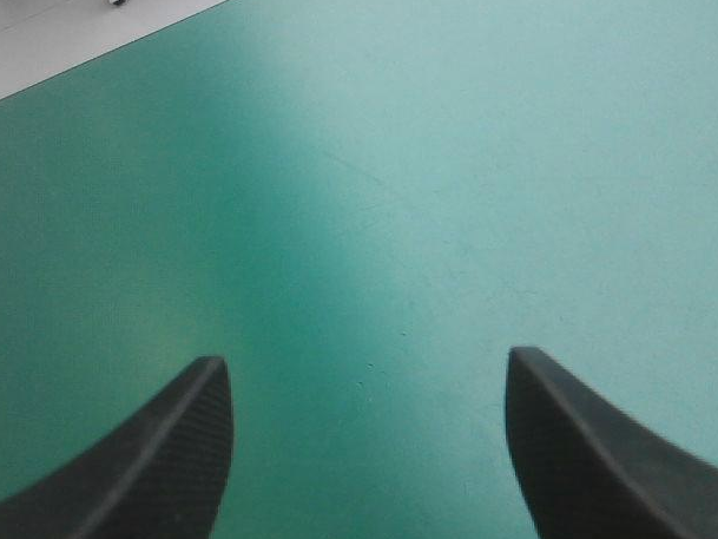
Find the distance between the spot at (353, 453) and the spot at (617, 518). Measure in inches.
11.9
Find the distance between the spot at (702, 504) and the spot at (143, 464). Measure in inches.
2.7
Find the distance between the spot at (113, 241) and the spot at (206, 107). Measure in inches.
5.8
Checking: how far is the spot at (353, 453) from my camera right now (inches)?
14.3
